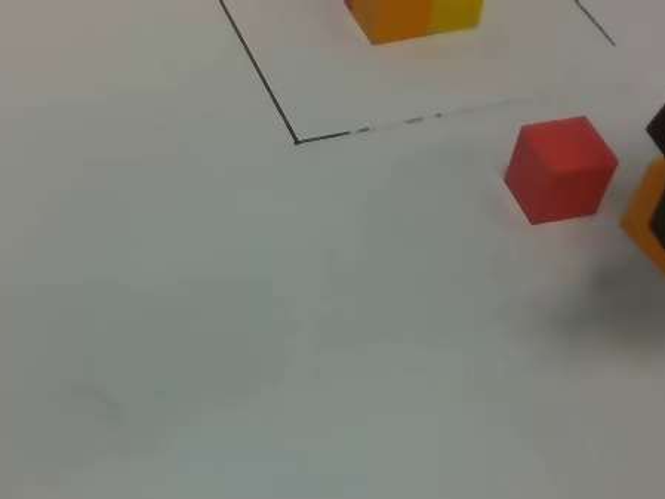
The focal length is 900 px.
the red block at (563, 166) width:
6.2 cm
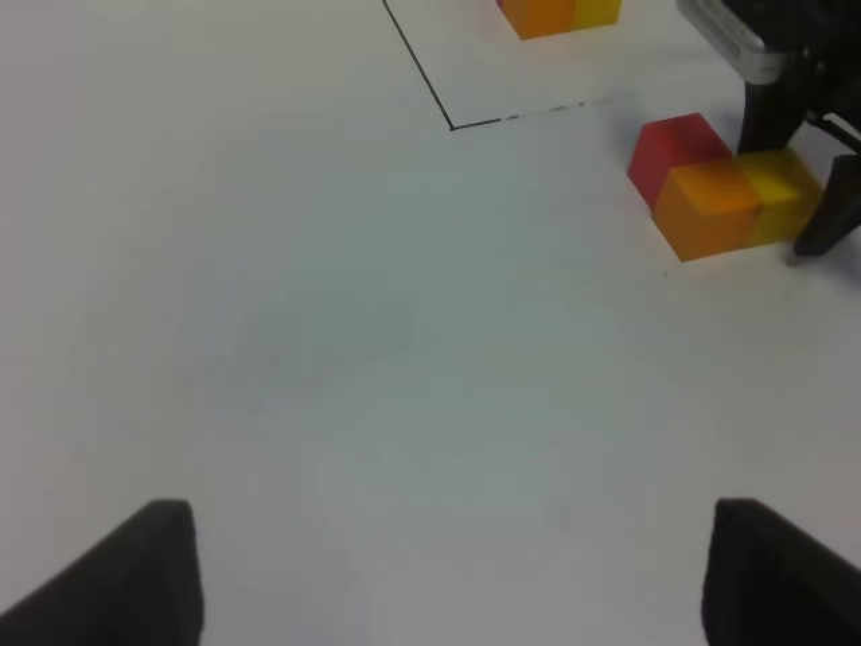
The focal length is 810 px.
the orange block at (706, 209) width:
5.8 cm
